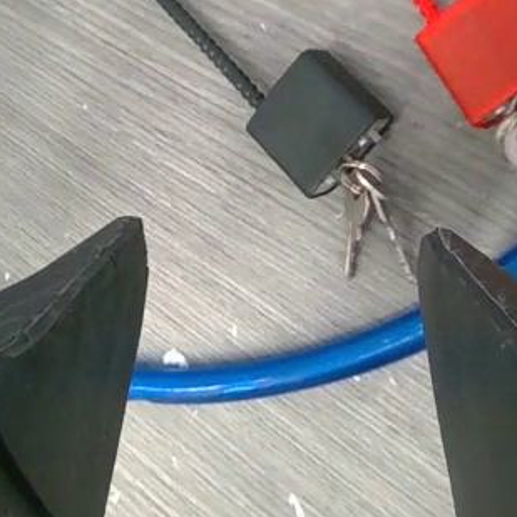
Tell me whether the black lock is left or right of the red padlock in the image.
A. left B. right
A.

Does the black lock measure over 0.01 m across?
A. Yes B. No
A.

